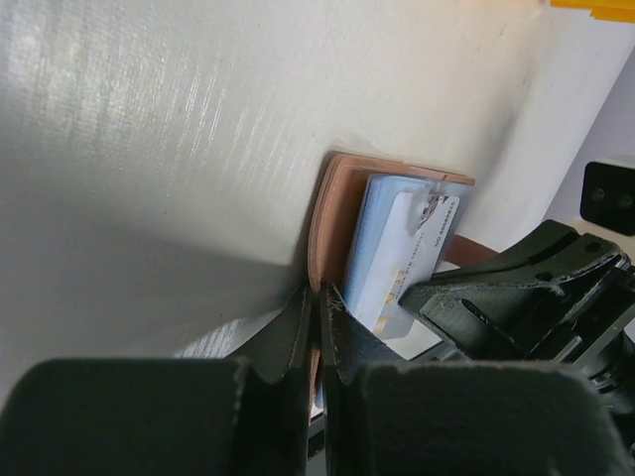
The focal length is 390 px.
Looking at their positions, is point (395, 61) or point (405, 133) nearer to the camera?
point (395, 61)

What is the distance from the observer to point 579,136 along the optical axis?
60.4 cm

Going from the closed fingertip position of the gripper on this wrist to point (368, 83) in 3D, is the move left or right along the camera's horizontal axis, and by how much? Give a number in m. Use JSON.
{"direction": "right", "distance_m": 0.019}

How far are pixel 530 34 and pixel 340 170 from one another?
0.18 meters

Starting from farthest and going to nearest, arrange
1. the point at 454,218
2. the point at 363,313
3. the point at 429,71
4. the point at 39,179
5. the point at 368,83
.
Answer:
the point at 454,218 → the point at 363,313 → the point at 429,71 → the point at 368,83 → the point at 39,179

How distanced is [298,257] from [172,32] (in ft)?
0.27

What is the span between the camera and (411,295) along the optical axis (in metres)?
0.21

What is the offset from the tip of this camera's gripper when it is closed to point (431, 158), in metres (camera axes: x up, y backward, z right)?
(0.059, -0.041, 0.059)

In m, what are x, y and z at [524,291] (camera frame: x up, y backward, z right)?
(-0.027, -0.210, 0.116)

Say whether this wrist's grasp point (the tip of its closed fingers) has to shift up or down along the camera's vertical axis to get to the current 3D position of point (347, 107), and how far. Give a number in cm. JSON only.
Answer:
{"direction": "up", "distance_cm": 6.0}

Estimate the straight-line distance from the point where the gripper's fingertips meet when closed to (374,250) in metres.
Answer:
0.03

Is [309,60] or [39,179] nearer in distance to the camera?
[39,179]

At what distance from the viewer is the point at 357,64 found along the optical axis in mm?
118

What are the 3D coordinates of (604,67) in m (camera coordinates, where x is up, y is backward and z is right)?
(0.229, -0.493, 0.382)

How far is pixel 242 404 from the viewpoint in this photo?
3.2 centimetres

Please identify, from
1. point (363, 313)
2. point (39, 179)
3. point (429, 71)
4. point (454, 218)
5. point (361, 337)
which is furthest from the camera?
point (454, 218)

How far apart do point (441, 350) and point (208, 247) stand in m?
0.36

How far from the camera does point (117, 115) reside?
0.07m

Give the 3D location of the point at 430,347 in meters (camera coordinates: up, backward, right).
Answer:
(-0.108, -0.393, 0.118)

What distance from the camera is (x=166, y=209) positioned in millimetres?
90

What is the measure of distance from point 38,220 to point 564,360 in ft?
0.75

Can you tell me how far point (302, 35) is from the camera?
9.7 centimetres

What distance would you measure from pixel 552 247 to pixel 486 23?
0.432ft

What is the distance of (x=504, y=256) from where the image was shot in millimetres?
229

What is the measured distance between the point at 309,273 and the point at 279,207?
33mm

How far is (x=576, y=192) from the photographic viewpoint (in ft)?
2.20

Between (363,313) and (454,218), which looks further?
(454,218)
